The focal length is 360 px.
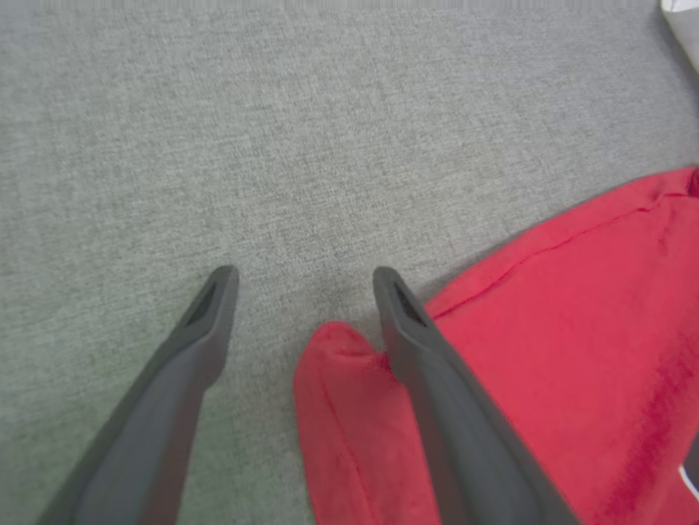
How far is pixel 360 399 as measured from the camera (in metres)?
0.110

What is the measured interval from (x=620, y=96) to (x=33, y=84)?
24.6cm

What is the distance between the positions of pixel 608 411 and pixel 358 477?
3.80 inches

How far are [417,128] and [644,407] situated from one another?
136 mm

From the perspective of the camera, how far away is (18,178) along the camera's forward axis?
0.096 metres

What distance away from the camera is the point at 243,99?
12.1 centimetres

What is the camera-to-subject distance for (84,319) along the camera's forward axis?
9.5 cm

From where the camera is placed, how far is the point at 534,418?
12.6 centimetres

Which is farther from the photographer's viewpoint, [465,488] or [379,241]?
[379,241]

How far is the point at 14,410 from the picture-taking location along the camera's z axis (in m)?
0.087

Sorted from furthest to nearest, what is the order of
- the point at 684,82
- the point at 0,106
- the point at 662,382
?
the point at 684,82, the point at 662,382, the point at 0,106

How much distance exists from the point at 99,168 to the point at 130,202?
1.5cm

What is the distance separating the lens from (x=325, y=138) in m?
0.126

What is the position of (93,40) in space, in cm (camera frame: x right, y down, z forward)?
(-8.9, -7.7, 11.1)

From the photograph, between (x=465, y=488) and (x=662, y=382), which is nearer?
(x=465, y=488)

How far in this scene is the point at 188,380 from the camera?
0.223 ft

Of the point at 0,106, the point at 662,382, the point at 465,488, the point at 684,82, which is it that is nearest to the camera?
the point at 465,488

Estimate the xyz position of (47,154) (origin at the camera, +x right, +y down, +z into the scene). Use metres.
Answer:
(-0.094, -0.034, 0.100)

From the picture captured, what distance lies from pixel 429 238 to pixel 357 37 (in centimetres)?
8.6

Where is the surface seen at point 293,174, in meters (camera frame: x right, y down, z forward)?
(-0.019, -0.030, 0.120)

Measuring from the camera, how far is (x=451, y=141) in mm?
141

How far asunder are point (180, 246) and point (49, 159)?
49 millimetres

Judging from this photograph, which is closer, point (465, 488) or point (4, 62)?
point (465, 488)
